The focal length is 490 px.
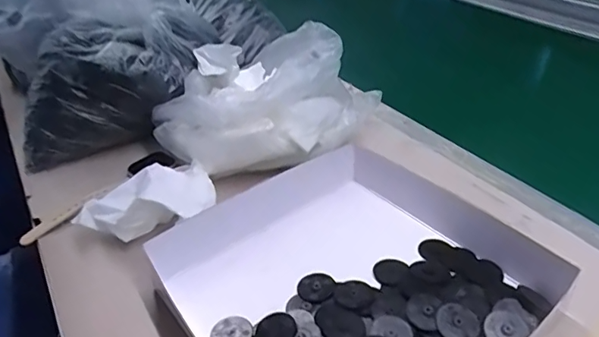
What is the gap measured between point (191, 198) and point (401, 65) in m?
1.054

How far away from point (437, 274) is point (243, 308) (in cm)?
16.1

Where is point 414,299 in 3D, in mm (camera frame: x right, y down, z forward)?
(76, 86, 321)

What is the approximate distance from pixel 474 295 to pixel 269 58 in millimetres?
306

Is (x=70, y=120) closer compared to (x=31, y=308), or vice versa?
(x=70, y=120)

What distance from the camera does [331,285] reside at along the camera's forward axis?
1.128 feet

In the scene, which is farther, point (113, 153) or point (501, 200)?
point (113, 153)

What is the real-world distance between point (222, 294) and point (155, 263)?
2.77 inches

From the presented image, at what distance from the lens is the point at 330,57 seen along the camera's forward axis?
1.486 feet

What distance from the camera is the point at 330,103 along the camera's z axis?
0.461 meters

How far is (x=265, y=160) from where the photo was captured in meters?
0.441

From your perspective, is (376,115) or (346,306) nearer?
(346,306)

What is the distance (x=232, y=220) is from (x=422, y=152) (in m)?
0.210

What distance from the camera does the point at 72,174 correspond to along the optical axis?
53.9 centimetres

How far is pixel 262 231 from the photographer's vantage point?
1.313ft

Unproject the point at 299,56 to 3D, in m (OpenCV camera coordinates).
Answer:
(0.000, -0.108, 0.469)

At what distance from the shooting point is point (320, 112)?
45.1 cm

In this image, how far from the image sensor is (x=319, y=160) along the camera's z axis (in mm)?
416

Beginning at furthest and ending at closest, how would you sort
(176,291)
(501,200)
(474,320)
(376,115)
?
1. (376,115)
2. (501,200)
3. (176,291)
4. (474,320)

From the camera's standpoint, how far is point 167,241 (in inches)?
13.56

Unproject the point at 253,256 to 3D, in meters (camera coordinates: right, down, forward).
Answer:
(-0.038, 0.073, 0.401)

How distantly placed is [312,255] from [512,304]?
0.170m

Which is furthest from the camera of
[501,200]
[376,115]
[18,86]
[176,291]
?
[18,86]
